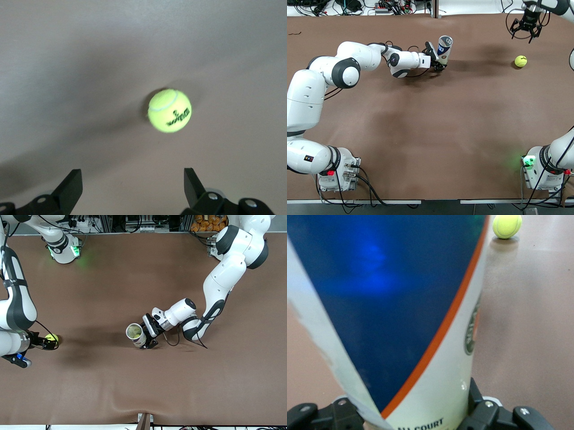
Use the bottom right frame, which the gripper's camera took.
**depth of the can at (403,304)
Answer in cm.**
5.7 centimetres

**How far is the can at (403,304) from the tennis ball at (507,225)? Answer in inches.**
18.6 inches

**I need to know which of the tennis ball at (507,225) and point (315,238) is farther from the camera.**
the tennis ball at (507,225)

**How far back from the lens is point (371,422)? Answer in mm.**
90 millimetres

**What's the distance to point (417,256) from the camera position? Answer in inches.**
2.0 inches

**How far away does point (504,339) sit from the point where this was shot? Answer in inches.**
8.5 inches

